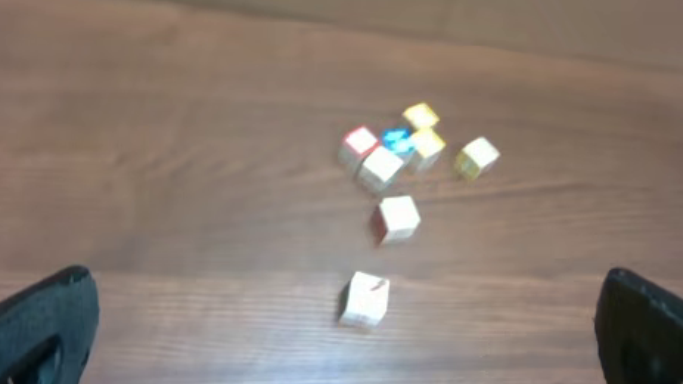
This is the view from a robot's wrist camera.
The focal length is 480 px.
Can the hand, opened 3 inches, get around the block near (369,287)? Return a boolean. True
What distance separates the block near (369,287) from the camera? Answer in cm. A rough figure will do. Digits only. 40
